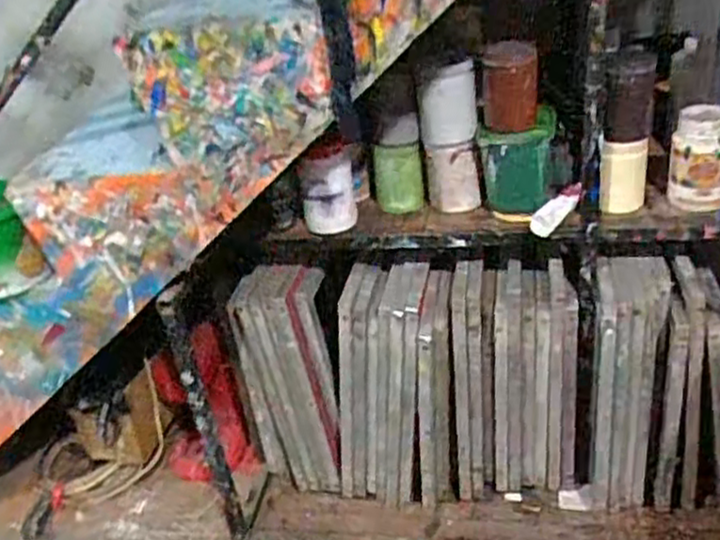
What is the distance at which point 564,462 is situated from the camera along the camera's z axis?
160.8 cm

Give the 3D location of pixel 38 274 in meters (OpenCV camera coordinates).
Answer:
(-0.575, 0.008, 1.345)

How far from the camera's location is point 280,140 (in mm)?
1115

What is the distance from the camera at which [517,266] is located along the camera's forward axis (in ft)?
4.734

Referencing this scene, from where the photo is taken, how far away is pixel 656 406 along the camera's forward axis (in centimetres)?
140.0

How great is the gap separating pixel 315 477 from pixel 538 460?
48.6 centimetres

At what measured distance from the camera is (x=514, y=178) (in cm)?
133.6

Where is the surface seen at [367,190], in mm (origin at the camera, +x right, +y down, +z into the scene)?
(15, -155, 1463)

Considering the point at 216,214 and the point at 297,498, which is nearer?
the point at 216,214

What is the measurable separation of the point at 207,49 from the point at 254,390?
2.552 ft

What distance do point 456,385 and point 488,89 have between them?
0.570m

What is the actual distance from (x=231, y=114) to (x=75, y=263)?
425mm

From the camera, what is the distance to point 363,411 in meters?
1.572

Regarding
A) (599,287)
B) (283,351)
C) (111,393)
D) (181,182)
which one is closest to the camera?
(181,182)

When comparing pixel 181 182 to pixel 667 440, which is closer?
pixel 181 182

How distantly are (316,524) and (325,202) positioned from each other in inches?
29.19

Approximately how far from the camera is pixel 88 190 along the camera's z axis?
121.4 centimetres

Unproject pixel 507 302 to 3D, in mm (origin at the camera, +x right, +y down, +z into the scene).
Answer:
(270, 59, 1369)

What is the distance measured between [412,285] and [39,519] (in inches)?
40.59

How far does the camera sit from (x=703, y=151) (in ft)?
4.011

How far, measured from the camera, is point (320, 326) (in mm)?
1531

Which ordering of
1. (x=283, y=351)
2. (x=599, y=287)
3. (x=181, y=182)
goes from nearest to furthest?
(x=181, y=182), (x=599, y=287), (x=283, y=351)

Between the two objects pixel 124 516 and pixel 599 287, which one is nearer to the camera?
pixel 599 287
